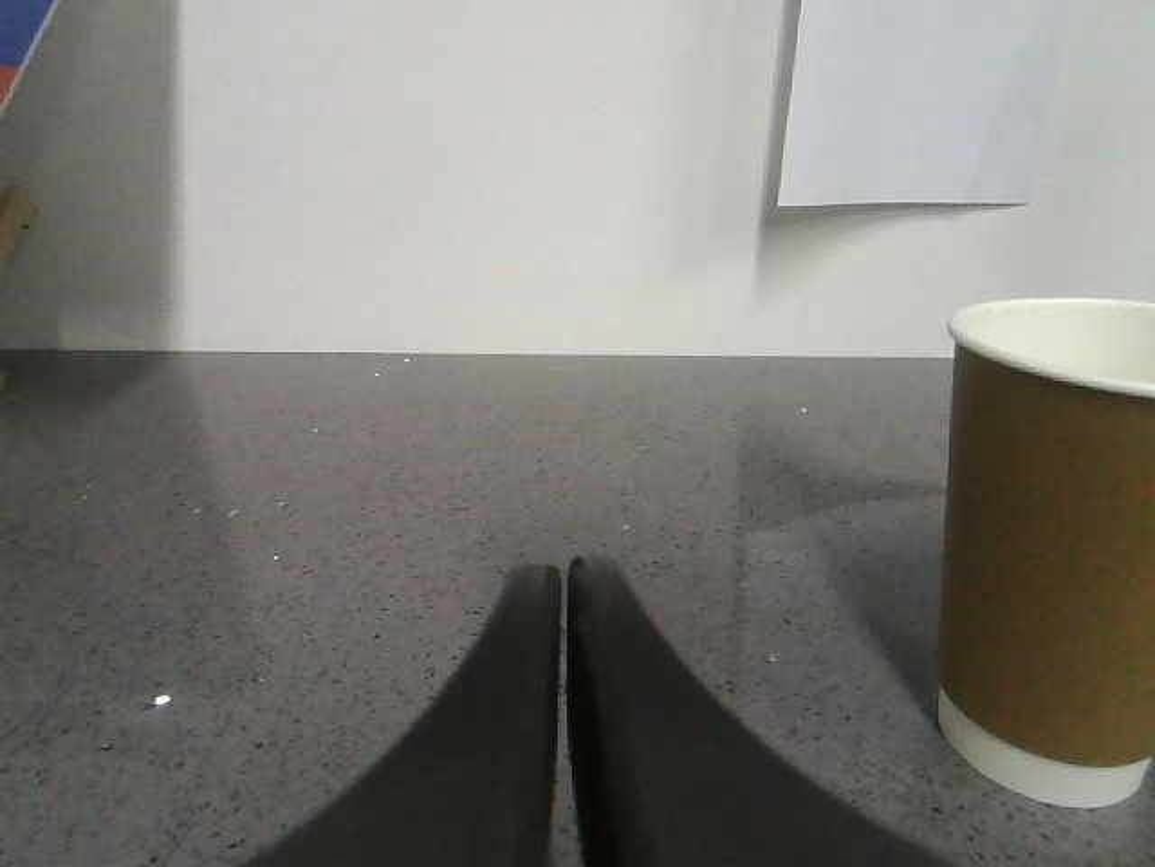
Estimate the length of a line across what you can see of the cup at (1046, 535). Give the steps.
Physical span ≈ 14.8 cm
Endpoints: (1046, 300), (1046, 801)
Apparent span = 801 − 300 = 501 px
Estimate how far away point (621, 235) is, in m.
0.646
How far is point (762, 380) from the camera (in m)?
0.607
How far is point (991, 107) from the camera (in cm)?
60.1
